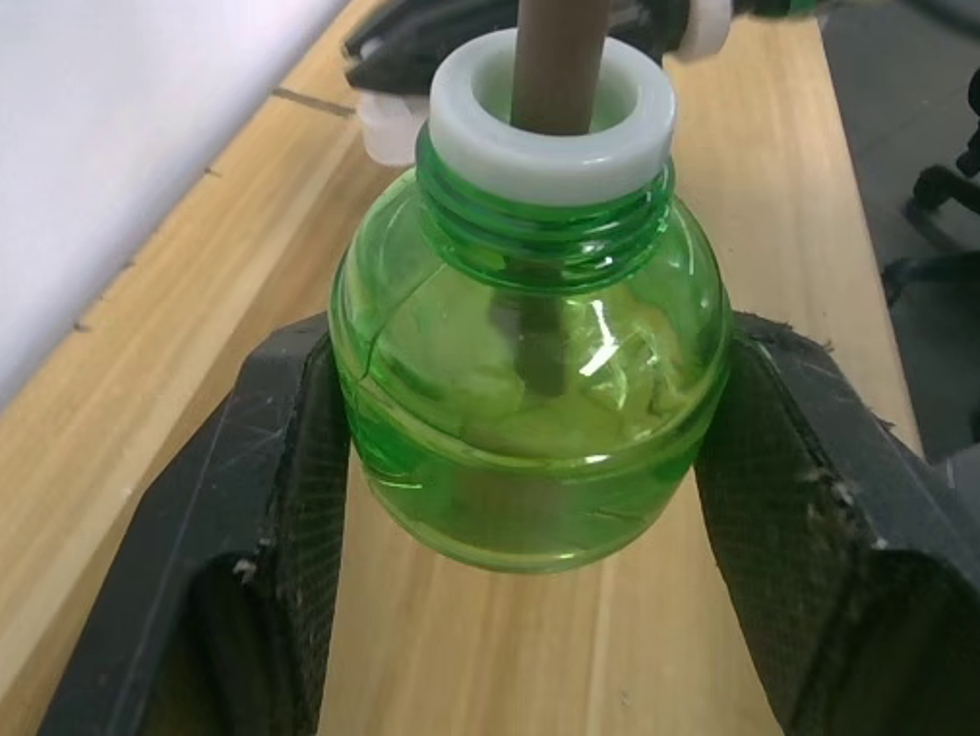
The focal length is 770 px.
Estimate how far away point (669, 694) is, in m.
0.191
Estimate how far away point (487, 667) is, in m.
0.197
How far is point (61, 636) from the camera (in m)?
0.201
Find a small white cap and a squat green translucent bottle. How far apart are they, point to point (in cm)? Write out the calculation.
Small white cap: at (521, 165), depth ≈ 5.9 cm
Squat green translucent bottle: at (531, 314), depth ≈ 6.8 cm
Difference in the image plane ≈ 1.2 cm
Depth difference = 6.8 − 5.9 = 0.9 cm
Straight-line distance = √(difference in the image plane² + depth difference²) = √(1.2² + 0.9²) = 1.5 cm
